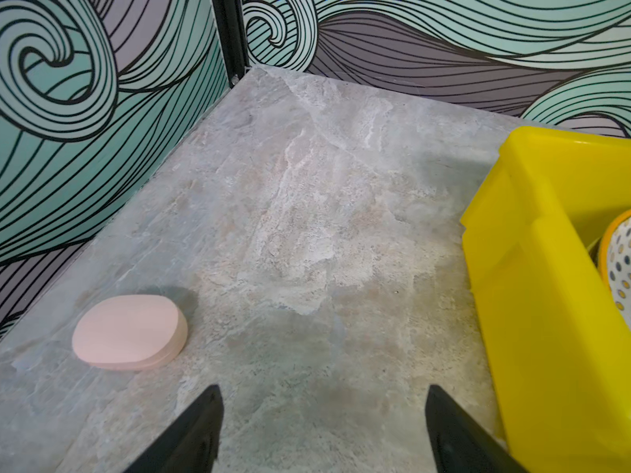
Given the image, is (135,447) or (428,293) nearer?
(135,447)

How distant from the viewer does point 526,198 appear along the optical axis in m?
0.14

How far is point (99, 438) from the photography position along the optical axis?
0.15 m

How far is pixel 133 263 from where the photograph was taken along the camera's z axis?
21.7 centimetres

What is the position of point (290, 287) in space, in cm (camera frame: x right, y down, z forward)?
(-2.0, 3.8, 21.0)

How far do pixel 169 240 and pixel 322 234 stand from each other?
131 millimetres

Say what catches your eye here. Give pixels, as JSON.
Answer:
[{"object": "bin", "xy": [544, 311]}]

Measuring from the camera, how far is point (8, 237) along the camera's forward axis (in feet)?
0.72

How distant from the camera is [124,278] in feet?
0.69

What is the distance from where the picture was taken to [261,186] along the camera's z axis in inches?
10.71

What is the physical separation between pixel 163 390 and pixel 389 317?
0.16 meters

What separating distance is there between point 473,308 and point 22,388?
308 millimetres

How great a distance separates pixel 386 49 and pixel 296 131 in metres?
0.20

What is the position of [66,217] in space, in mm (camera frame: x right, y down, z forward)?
(-234, -16, 259)

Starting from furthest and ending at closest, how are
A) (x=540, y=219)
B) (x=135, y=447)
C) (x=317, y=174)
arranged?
(x=317, y=174)
(x=135, y=447)
(x=540, y=219)

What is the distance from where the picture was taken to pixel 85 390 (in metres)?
0.17

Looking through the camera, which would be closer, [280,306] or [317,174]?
[280,306]

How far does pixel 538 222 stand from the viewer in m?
0.13
